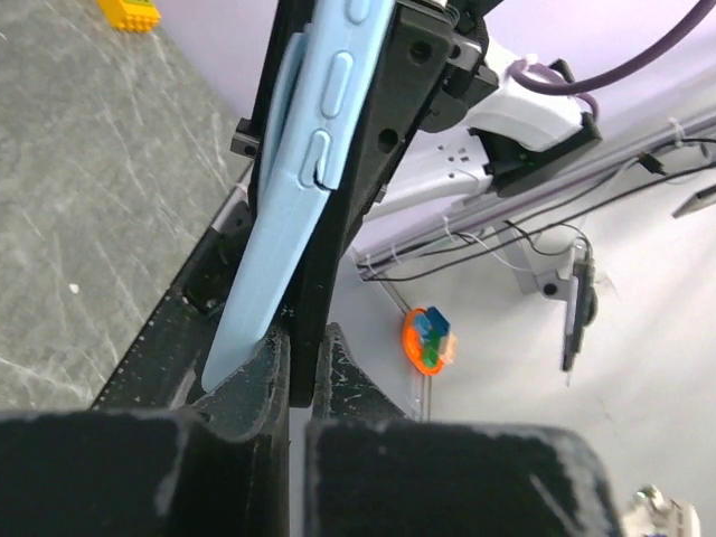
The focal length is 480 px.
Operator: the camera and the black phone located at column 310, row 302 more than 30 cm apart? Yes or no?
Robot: no
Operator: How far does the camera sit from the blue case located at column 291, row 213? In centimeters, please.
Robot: 11.2 cm
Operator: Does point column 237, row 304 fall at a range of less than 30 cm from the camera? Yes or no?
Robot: yes
